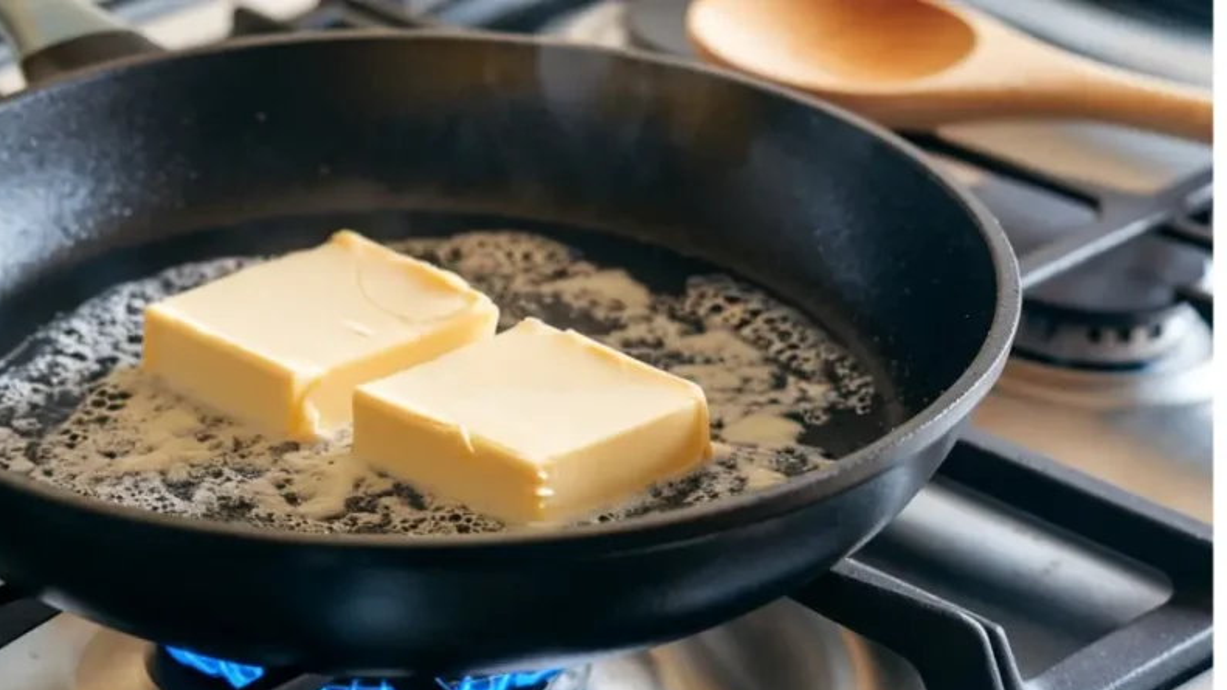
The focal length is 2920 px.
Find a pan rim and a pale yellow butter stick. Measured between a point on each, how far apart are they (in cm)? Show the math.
Pan rim: pixel (432, 545), depth ≈ 54.7 cm
Pale yellow butter stick: pixel (532, 424), depth ≈ 66.6 cm
Gap across the image ≈ 3.1 cm
Depth gap = 66.6 - 54.7 = 11.9 cm
Straight-line distance = sqrt(gap across the image^2 + depth gap^2) = sqrt(3.1^2 + 11.9^2) = 12.3 cm
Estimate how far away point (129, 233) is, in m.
0.80
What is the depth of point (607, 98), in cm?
79.9
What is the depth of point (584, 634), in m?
0.57
